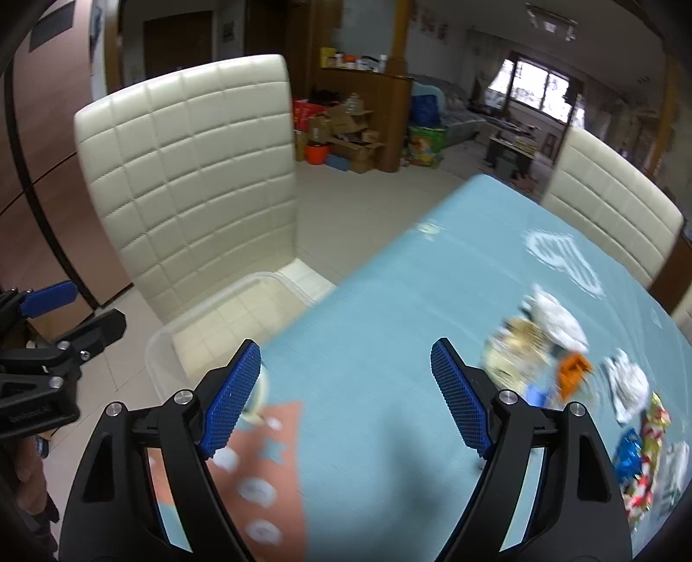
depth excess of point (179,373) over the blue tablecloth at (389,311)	0.180 metres
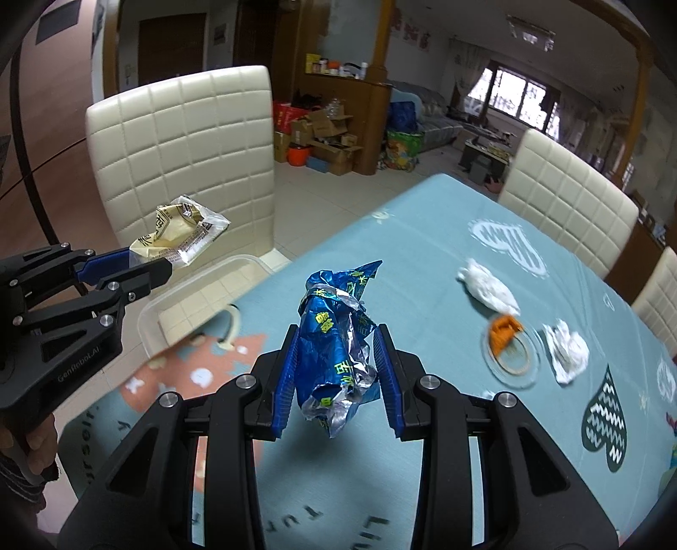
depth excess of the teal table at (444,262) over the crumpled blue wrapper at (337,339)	0.219 metres
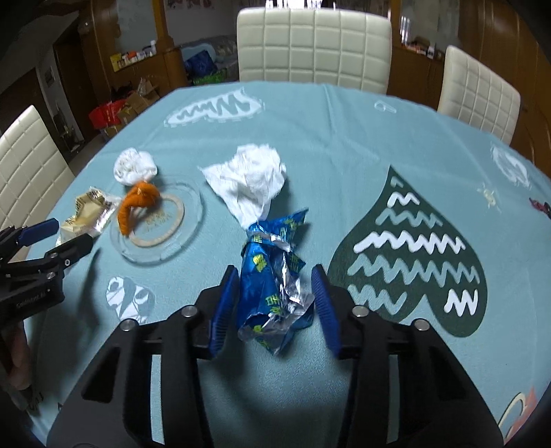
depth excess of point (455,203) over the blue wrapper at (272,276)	0.062 metres
